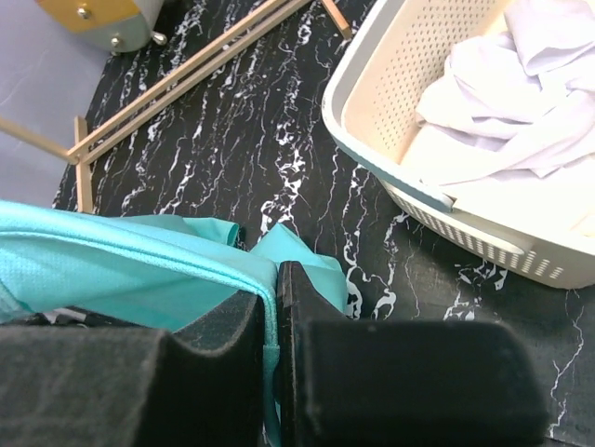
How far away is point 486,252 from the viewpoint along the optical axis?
1.129 feet

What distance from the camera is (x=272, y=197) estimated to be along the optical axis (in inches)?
21.35

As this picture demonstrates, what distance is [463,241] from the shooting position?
0.35 m

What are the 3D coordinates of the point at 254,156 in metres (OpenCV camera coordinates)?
(-0.070, -0.111, 0.583)

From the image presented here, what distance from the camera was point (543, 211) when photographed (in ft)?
1.18

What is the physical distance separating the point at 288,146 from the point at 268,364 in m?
0.48

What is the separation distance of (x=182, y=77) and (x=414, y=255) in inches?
21.45

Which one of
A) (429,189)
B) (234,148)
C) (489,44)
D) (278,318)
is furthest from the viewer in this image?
(234,148)

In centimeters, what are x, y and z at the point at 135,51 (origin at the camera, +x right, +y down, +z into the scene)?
(-38.1, -40.9, 84.7)

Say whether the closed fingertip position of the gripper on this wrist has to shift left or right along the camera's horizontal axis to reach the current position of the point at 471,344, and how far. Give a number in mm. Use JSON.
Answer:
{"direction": "right", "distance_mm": 24}

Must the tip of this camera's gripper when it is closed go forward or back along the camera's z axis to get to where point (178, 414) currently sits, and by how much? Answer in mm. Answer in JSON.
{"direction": "back", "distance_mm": 106}

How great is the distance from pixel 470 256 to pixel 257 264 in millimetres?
334

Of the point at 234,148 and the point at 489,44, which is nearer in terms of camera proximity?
the point at 489,44

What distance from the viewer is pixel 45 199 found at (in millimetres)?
827

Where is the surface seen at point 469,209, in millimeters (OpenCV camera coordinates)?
(108, -11, 228)

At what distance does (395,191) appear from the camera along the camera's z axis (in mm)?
317

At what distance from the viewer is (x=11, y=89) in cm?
75.5

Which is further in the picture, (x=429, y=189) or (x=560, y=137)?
(x=560, y=137)

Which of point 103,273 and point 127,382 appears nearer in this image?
point 127,382

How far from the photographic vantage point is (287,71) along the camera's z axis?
609 millimetres

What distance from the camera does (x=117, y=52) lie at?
0.88 m

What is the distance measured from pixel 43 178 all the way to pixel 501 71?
91.5cm

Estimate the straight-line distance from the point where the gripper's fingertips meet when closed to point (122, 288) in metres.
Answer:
0.07

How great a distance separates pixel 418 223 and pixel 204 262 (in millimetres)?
361

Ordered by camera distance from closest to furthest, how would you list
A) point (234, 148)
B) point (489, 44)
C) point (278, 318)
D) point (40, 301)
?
1. point (278, 318)
2. point (40, 301)
3. point (489, 44)
4. point (234, 148)

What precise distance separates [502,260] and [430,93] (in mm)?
194

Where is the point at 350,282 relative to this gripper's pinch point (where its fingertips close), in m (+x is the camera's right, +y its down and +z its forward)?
(0.073, 0.052, 0.302)
